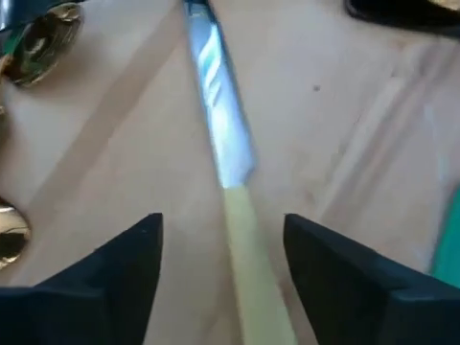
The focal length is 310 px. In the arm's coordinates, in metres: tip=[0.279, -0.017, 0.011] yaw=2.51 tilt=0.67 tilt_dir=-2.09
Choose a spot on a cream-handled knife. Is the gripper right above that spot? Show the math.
Cream-handled knife: at (228, 182)
Where the gripper would land: (216, 235)
Error right in the picture ≈ 0.005 m
Error up in the picture ≈ 0.021 m
Picture right, in the arm's axes = (cos(yaw), sin(yaw)) = (cos(2.51), sin(2.51)) = (-0.807, 0.590)
Picture up, in the arm's axes = (-sin(yaw), cos(yaw)) = (-0.590, -0.807)
Move = error right × picture right + error up × picture up = 0.005 × (-0.807, 0.590) + 0.021 × (-0.590, -0.807) = (-0.016, -0.014) m
Target = tip + move = (0.279, -0.017) + (-0.016, -0.014) = (0.263, -0.031) m
Distance to move = √((-0.016)² + (-0.014)²) = 0.021 m
Lined up (within 0.02 m)? 0.021 ≥ 0.02, so no
